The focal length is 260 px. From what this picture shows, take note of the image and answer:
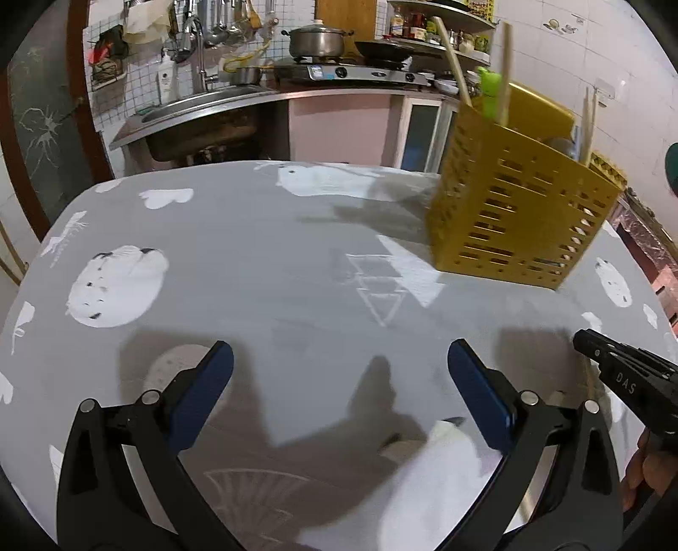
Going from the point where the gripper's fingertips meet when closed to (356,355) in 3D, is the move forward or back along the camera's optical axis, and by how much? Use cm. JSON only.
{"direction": "forward", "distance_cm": 2.4}

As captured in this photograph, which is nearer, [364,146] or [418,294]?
[418,294]

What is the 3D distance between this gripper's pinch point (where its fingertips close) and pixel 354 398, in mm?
39

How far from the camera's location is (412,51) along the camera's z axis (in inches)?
37.16

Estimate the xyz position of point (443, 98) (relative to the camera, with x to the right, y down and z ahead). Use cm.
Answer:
(57.3, -94.0, 112.1)

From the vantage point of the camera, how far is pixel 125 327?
14.4 cm

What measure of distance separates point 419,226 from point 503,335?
0.129 m

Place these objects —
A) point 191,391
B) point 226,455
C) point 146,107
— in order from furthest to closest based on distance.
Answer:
point 146,107 → point 226,455 → point 191,391

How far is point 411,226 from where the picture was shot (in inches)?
9.55

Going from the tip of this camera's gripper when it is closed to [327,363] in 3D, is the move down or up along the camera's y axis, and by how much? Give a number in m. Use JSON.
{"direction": "down", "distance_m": 0.021}

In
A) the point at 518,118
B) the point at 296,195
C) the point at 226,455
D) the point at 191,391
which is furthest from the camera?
the point at 296,195

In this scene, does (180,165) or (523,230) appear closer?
(523,230)

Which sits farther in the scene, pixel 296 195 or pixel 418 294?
pixel 296 195

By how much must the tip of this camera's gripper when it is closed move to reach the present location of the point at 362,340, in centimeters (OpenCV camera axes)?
(1.5, 1.0, 3.1)

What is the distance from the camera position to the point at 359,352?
0.156 metres

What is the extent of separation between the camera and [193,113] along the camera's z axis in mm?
588

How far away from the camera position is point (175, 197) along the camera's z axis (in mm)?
252

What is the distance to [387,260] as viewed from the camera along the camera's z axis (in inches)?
8.23

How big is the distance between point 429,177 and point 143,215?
346 millimetres

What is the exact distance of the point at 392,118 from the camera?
111.3 centimetres

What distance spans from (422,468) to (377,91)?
1171mm

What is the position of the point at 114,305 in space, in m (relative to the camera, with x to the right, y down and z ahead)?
(-0.182, 0.029, 0.153)

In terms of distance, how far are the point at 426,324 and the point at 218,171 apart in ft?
0.954

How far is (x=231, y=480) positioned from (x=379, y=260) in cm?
18.6

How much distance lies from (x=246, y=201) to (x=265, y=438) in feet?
0.706

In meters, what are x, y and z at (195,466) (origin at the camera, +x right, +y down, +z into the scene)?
(-0.078, 0.107, 0.097)

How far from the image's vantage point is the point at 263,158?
3.709 ft
